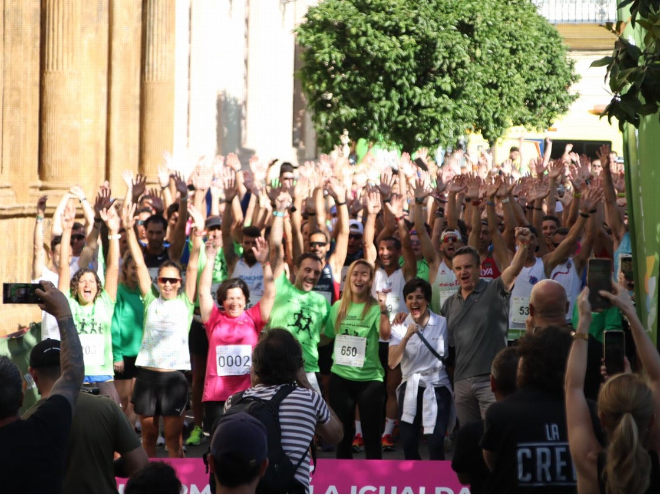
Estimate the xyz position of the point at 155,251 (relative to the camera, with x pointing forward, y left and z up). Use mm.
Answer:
(18491, 1606, -41)

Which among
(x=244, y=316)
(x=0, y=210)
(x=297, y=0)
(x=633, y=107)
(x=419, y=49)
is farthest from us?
(x=297, y=0)

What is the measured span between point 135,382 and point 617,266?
3969 mm

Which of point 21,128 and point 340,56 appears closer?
point 21,128

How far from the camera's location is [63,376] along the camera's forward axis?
8.52 metres

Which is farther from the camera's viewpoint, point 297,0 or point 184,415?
point 297,0

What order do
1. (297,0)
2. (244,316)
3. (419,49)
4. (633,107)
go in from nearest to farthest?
(633,107)
(244,316)
(419,49)
(297,0)

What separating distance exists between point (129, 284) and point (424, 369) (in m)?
2.99

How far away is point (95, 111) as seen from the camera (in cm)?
2857

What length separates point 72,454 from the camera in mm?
9018

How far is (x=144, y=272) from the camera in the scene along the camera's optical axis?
16256mm

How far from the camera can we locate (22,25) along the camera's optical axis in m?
26.6

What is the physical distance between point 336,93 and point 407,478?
102 feet

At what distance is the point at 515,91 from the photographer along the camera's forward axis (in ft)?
164

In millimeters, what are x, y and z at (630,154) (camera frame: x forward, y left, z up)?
(12478, -1863, 576)

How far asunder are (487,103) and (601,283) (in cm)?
3956

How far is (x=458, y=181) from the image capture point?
2144cm

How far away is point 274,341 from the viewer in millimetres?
9086

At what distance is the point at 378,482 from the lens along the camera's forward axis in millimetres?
12646

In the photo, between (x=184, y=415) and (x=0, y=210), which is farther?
(x=0, y=210)

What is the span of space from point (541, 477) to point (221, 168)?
1846cm

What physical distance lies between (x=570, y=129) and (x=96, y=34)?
45.4 m

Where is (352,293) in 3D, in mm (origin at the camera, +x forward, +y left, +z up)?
(15716, -177, -357)
